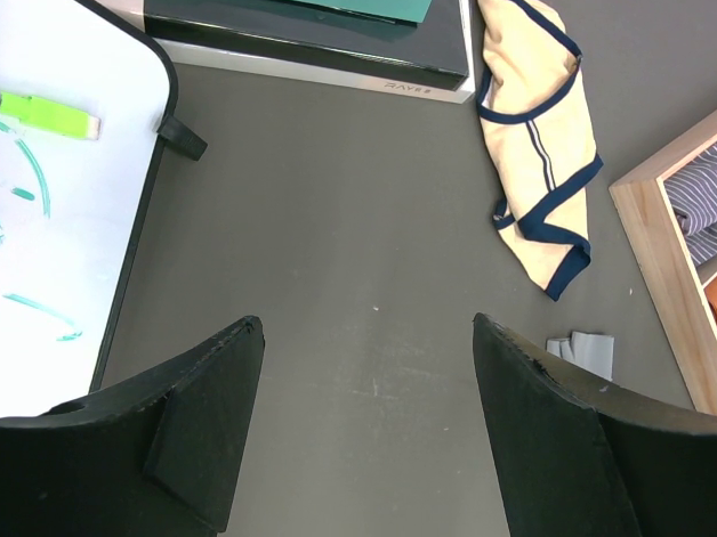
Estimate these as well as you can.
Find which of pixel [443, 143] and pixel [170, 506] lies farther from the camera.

Pixel [443, 143] is farther.

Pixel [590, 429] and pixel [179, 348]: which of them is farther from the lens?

Pixel [179, 348], it's more distant.

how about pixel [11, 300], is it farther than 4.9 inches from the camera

Yep

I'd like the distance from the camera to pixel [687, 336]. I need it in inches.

Its depth is about 17.2 inches.

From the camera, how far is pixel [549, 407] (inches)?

Depth: 3.3 inches.

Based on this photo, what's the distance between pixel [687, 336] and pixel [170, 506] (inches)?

Straight line: 20.0 inches.

